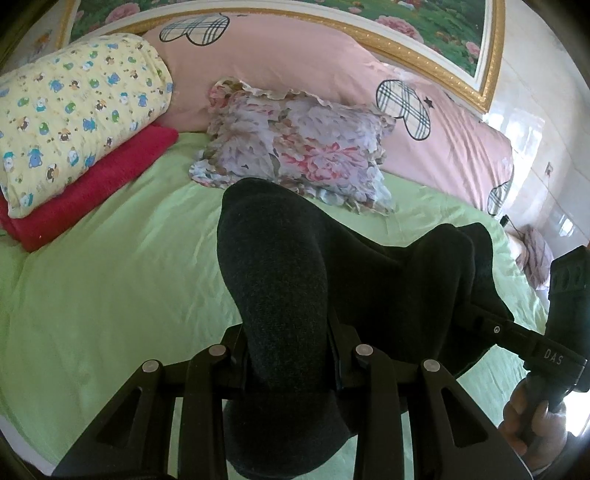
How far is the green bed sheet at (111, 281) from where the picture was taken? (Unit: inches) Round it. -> 9 in
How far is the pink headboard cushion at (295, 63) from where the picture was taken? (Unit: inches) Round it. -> 16 in
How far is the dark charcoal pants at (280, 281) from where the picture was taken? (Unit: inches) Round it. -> 4 in
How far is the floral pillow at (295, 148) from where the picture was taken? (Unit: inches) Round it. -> 17 in
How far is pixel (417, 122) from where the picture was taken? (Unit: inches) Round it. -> 19 in
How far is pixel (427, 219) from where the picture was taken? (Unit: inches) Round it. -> 20 in
